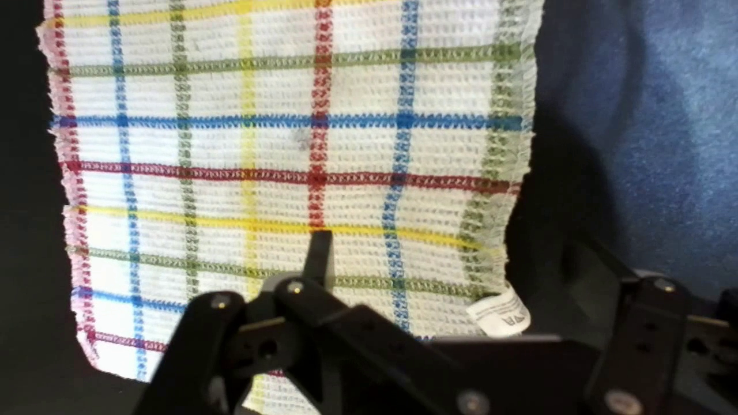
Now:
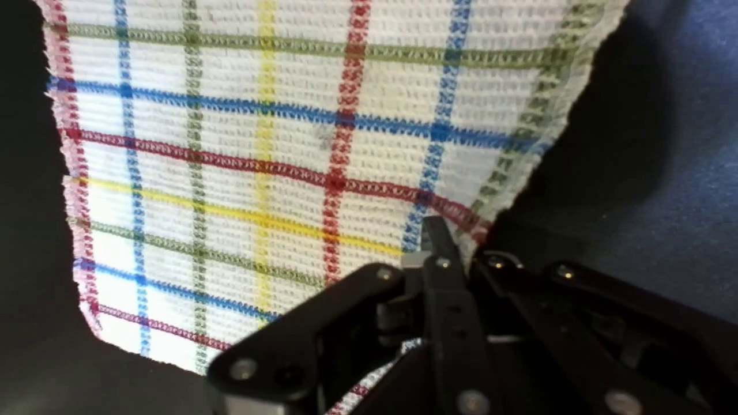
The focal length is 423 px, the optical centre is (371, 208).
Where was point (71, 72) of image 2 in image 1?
[73, 110]
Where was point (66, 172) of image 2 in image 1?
[66, 202]
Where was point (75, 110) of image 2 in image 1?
[75, 144]
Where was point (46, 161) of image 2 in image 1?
[45, 191]
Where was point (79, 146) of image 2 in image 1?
[79, 177]
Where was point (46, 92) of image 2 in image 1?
[49, 129]
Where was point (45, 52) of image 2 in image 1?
[49, 94]
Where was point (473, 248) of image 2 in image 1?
moved
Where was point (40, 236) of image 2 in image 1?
[33, 262]
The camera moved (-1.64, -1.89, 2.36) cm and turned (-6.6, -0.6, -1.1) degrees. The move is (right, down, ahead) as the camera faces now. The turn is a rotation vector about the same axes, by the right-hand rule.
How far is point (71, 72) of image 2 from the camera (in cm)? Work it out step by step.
In image 1: (73, 110)
Lens distortion: small
Corrected for the turn = (73, 110) rotated by (6.6, 0.6, 1.1) degrees = (72, 52)
Shift in y = 52 - 72 = -20 px
Pixels from centre = 52 - 208 = -156 px
Depth = (focal length × move down - pixels from centre × move ahead) / shift = (423 × (-1.89) - (-156) × 2.36) / (-20) = (-799.47 - (-368.16)) / (-20) = -431.31 / (-20) = 21.6 cm
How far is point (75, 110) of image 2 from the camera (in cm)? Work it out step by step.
In image 1: (75, 144)
Lens distortion: small
Corrected for the turn = (75, 144) rotated by (6.6, 0.6, 1.1) degrees = (76, 88)
Shift in y = 88 - 110 = -22 px
Pixels from centre = 88 - 208 = -120 px
Depth = (focal length × move down - pixels from centre × move ahead) / shift = (423 × (-1.89) - (-120) × 2.36) / (-22) = (-799.47 - (-283.2)) / (-22) = -516.27 / (-22) = 23.5 cm
